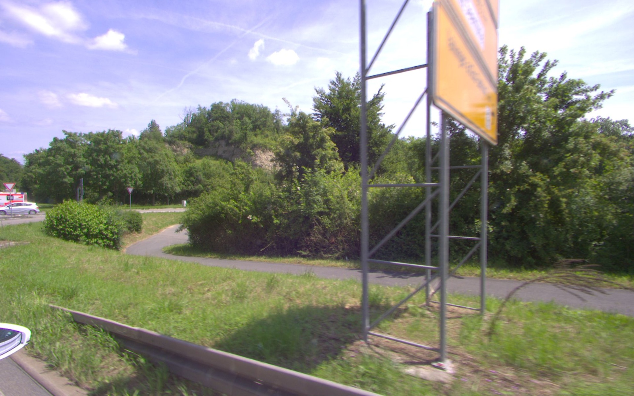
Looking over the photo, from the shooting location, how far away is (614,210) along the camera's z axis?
332 inches

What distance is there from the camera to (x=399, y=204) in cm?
1138

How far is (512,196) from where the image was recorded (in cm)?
928

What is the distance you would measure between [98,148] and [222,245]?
51.3 metres

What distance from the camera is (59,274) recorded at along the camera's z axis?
6609 mm

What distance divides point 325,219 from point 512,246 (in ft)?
24.3

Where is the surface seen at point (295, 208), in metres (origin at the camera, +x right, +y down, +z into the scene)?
(-1.00, 0.20, 14.44)

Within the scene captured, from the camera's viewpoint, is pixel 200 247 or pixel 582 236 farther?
pixel 200 247

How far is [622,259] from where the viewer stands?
8379mm

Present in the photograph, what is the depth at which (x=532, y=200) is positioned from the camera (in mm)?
9268

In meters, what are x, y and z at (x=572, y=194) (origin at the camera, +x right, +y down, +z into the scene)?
(6.89, -0.24, 8.75)

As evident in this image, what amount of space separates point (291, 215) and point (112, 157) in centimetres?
5178

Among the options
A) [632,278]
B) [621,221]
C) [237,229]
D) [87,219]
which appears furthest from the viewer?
[237,229]

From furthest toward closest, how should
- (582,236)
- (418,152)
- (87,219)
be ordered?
(87,219) → (418,152) → (582,236)

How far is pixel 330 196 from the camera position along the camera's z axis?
46.6 feet

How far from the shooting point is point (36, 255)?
8.87 metres

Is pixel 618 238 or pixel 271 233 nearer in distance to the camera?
pixel 618 238

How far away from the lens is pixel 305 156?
640 inches

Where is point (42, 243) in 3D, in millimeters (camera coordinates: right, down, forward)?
(-9458, 1309, 11136)

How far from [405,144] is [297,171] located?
5.80 meters

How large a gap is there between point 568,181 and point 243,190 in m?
14.5

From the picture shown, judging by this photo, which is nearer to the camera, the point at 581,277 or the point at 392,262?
the point at 581,277

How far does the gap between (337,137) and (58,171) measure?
5118cm
